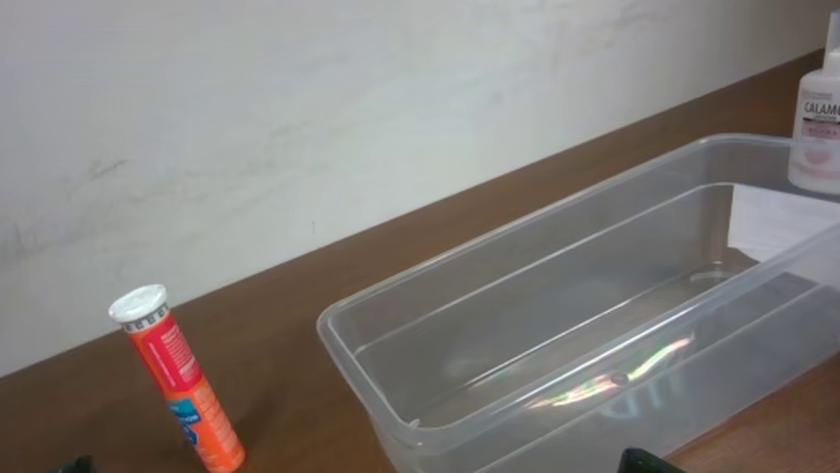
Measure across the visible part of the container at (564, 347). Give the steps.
Physical size: about 15.4 cm
Opposite edges: (564, 200), (696, 434)
Apparent size = sqrt((696 - 564)^2 + (434 - 200)^2) = 269 px
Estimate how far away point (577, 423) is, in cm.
23.0
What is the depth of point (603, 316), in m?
0.388
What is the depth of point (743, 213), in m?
0.368
